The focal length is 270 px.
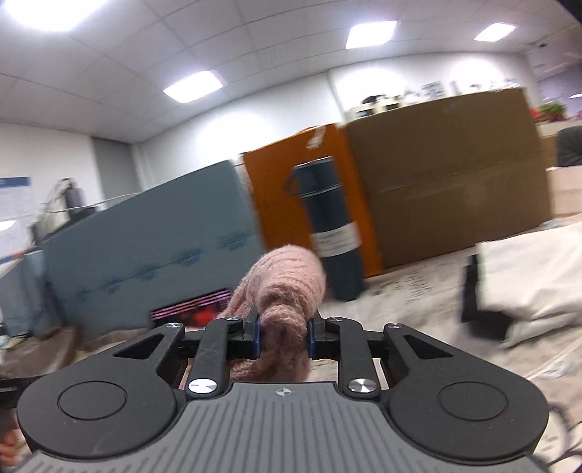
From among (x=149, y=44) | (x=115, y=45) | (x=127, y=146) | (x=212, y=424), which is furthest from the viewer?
(x=127, y=146)

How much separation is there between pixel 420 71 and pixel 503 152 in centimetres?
420.6

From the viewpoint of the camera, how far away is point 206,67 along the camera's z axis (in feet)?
8.357

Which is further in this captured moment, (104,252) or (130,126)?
(130,126)

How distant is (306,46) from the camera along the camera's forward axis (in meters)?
2.676

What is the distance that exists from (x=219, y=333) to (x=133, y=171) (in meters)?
4.539

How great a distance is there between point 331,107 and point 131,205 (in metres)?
3.823

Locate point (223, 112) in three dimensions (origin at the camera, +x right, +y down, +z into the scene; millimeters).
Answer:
(-958, -2018, 3794)

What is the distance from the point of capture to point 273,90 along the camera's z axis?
3.666m

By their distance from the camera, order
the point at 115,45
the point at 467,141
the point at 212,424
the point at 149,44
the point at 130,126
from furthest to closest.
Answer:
the point at 130,126
the point at 149,44
the point at 115,45
the point at 467,141
the point at 212,424

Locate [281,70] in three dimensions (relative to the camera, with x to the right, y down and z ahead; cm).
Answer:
(-6.0, -238.3, 320.5)

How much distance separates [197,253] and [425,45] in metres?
4.491

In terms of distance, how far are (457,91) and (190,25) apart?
3.931 m

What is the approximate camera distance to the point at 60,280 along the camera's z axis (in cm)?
42.3

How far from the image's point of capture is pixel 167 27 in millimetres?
1588

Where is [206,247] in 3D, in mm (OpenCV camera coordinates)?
(-137, 9, 454)

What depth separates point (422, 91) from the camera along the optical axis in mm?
3317

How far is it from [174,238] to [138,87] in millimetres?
2964

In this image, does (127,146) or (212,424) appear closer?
(212,424)

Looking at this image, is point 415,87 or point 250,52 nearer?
point 250,52

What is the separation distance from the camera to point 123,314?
1.465 feet

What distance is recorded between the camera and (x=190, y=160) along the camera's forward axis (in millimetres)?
3915

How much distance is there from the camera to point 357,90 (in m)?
3.475
